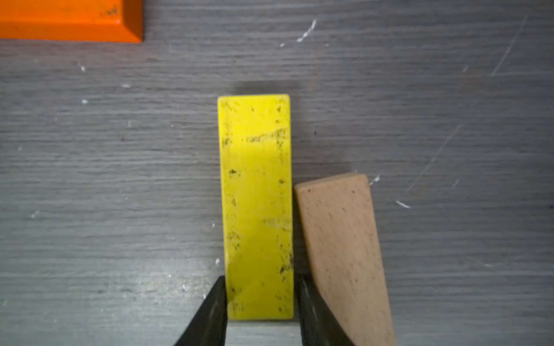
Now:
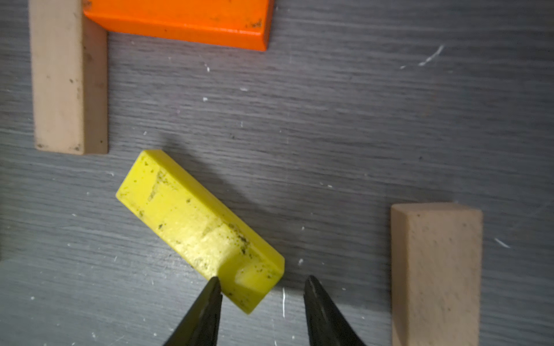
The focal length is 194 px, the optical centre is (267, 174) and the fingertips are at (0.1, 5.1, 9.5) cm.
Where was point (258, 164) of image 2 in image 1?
[155, 164]
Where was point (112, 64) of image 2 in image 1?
out of view
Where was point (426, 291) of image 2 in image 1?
[331, 266]
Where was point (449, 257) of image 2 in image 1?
[346, 226]
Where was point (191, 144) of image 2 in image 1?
[76, 154]
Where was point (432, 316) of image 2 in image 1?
[342, 291]
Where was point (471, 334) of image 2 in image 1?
[382, 300]
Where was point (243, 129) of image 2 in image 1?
[132, 129]
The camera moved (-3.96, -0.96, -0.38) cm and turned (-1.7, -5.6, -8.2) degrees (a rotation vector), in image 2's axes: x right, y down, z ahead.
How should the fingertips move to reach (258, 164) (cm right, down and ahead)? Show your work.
Match in image 1: (155, 164)
Lens distortion: small
Corrected for the turn = (155, 164) rotated by (1.7, 5.6, 8.2) degrees = (181, 145)
Shift in x = 181 - 258 = -77 px
Pixels from centre = 181 - 267 = -86 px
Depth = (focal length * move right - pixels from centre * move ahead) / shift = (194 * (-3.96) - (-86) * (-0.38)) / (-77) = (-768.24 - 32.68) / (-77) = -800.92 / (-77) = 10.4 cm
Right of the camera = (x - centre x) * depth / focal length = (258 - 267) * 10.4 / 194 = -0.5 cm
Down from the camera = (y - centre y) * depth / focal length = (164 - 174) * 10.4 / 194 = -0.5 cm
Offset = (right, down, depth) - fingertips = (-0.5, -0.5, 10.4) - (0.1, 5.1, 9.5) = (-0.6, -5.6, 0.9) cm
Between the fingers? no
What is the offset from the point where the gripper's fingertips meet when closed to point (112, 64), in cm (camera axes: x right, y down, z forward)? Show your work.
Match in image 1: out of view, so can't triangulate
Depth ≈ 10.8 cm
Right of the camera ≈ -8.7 cm
Down from the camera ≈ -5.7 cm
Offset = (right, down, depth) - fingertips = (-8.7, -5.7, 10.8) - (0.1, 5.1, 9.5) = (-8.8, -10.8, 1.3) cm
Between the fingers? no
